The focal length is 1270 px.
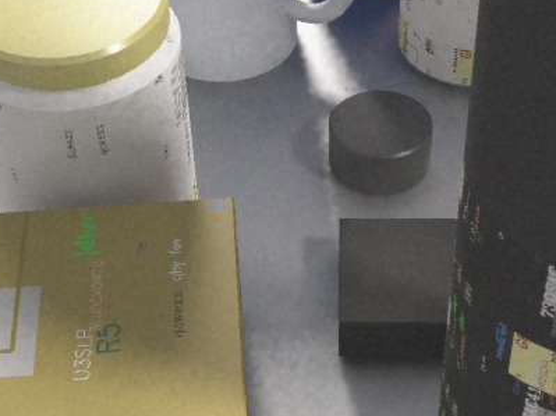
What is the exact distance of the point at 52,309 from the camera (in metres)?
0.442

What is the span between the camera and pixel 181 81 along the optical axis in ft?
1.621

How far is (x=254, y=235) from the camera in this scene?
552 mm

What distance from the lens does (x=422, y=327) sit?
48.8cm

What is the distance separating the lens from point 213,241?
0.463m

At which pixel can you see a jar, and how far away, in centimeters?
(78, 80), 45.3 centimeters

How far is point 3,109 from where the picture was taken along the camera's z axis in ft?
1.524

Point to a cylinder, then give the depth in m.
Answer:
[379,142], 0.556 m

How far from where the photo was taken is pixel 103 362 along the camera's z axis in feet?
1.392

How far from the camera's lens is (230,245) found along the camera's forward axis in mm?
461
